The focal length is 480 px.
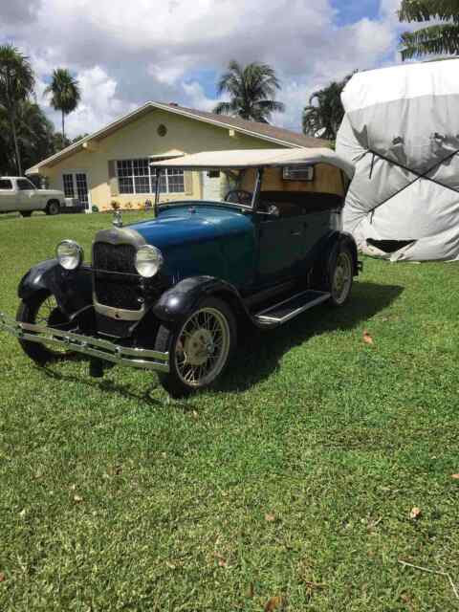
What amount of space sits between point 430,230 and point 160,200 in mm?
6024

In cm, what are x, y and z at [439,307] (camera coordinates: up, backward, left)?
(-2, -615, -269)

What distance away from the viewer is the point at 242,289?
4.78 meters

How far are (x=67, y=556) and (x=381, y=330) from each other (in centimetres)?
398

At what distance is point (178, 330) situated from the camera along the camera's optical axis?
355cm

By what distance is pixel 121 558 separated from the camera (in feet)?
7.61

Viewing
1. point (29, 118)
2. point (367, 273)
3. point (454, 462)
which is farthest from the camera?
point (29, 118)

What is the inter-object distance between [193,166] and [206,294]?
184 centimetres

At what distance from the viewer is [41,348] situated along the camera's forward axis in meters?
4.48

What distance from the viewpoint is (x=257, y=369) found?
4332 millimetres

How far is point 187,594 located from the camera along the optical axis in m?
2.14

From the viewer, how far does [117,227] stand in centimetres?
406

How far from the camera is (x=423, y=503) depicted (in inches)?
104

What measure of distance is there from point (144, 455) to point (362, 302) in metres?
4.29

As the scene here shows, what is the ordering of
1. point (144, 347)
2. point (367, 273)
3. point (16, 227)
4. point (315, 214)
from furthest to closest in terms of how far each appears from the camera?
point (16, 227)
point (367, 273)
point (315, 214)
point (144, 347)

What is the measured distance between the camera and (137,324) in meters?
3.96

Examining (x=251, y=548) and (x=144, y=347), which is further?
(x=144, y=347)

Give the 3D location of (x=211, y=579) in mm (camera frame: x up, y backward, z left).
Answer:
(-1260, -2211, 81)

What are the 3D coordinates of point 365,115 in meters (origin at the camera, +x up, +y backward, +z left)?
(3.73, -9.39, -2.66)

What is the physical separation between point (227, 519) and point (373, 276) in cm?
627

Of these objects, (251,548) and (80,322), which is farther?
(80,322)

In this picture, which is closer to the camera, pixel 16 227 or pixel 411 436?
pixel 411 436

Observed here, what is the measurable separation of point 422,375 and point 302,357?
1.06 m
